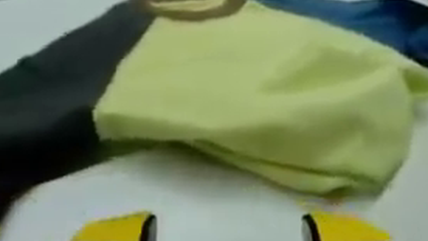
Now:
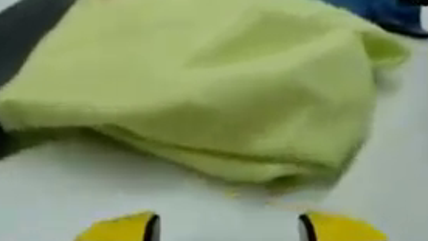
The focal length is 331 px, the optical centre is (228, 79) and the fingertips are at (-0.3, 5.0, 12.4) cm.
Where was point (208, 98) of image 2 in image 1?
[278, 120]
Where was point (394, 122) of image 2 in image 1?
out of view
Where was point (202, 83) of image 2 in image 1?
[272, 107]
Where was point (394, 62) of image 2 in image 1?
out of view
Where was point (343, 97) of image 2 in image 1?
[388, 125]
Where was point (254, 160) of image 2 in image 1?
[316, 173]
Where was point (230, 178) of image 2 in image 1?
[297, 188]
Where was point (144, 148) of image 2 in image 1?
[230, 161]
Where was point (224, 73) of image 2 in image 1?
[290, 100]
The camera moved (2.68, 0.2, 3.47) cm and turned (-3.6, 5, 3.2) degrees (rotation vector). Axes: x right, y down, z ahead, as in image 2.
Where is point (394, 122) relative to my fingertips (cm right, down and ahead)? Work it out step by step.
Match in image 1: out of view, so can't triangulate
Estimated depth ≈ 22.6 cm
Right of the camera ≈ 12.6 cm
Down from the camera ≈ 3.2 cm
From the fingertips = (right, down, depth) - fingertips = (12.6, 3.2, 22.6) - (-0.3, 5.0, 12.4) = (12.9, -1.8, 10.2) cm
If I closed now, would that point be between the fingertips? no
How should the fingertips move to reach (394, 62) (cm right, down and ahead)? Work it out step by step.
Match in image 1: out of view, so can't triangulate
Estimated depth ≈ 25.1 cm
Right of the camera ≈ 13.9 cm
Down from the camera ≈ -1.3 cm
From the fingertips = (right, down, depth) - fingertips = (13.9, -1.3, 25.1) - (-0.3, 5.0, 12.4) = (14.2, -6.3, 12.7) cm
If I closed now, would that point be between the fingertips? no
